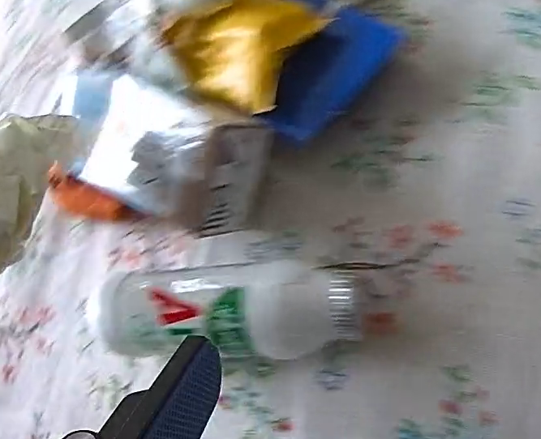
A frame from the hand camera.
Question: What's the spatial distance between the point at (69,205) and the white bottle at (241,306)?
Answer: About 14.2 centimetres.

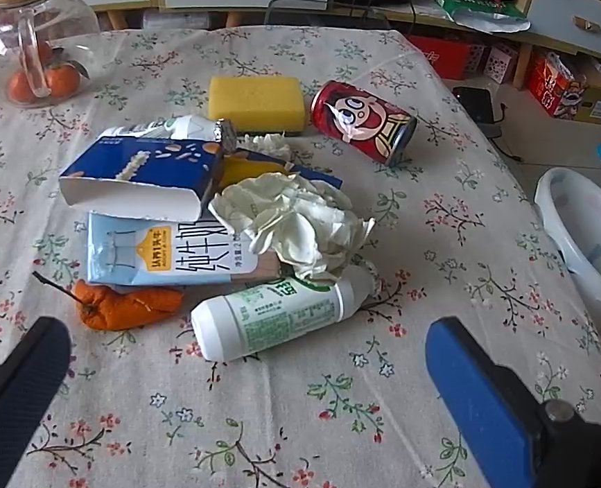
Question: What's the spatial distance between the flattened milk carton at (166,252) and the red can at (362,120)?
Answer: About 19.7 centimetres.

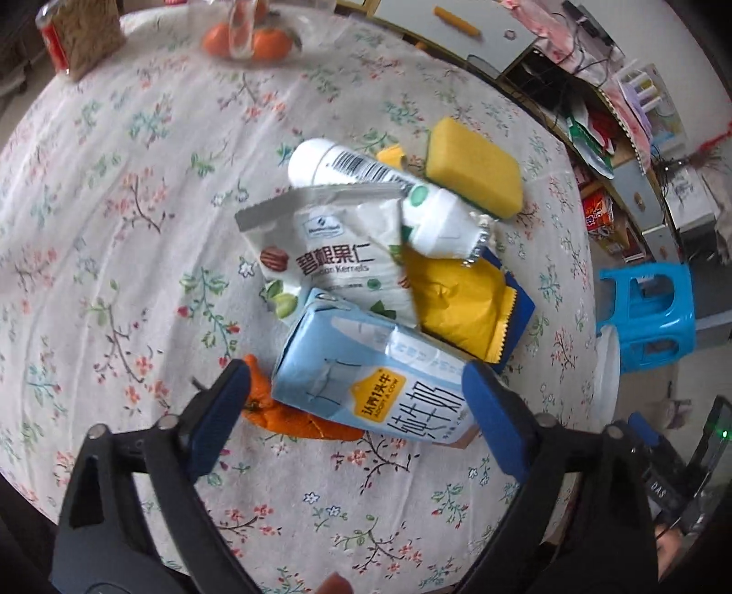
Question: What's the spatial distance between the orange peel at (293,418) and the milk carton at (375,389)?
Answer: About 4.5 centimetres.

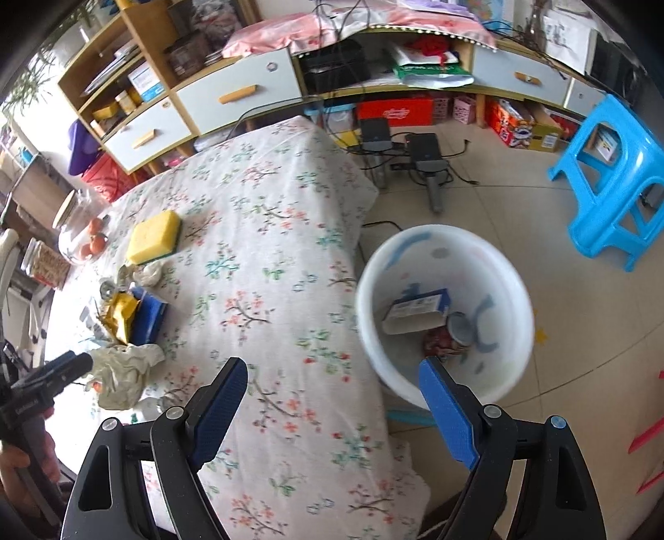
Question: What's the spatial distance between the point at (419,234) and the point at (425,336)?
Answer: About 17.1 centimetres.

